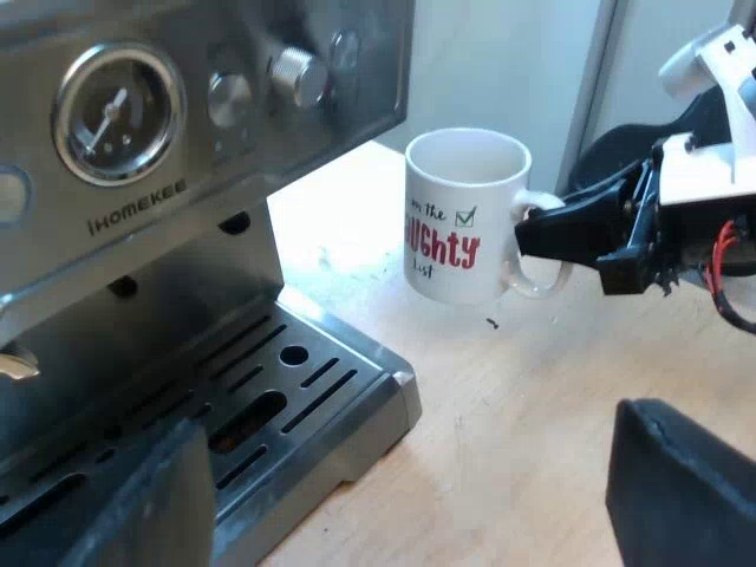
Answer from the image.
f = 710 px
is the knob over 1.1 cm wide Yes.
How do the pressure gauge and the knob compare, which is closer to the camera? The pressure gauge.
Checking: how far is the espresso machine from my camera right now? 24 cm.
